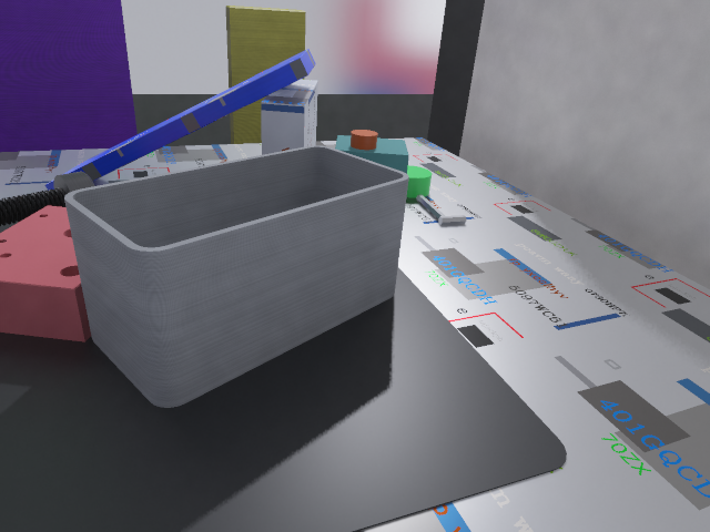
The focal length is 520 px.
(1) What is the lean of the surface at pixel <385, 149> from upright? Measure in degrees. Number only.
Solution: 89
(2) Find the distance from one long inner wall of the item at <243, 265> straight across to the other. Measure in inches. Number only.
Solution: 3.1
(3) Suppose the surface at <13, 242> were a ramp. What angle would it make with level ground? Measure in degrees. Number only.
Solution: 0
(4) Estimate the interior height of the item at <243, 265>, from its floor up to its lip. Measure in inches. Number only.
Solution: 3.1
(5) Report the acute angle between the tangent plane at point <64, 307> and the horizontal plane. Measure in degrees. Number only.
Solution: 90
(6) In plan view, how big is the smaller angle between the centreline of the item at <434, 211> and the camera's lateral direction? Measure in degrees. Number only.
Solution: 73
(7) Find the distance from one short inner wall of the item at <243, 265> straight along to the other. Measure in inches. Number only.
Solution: 6.6
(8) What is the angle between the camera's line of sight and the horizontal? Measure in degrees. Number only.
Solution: 28
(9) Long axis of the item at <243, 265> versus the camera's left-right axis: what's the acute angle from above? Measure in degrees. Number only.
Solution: 46
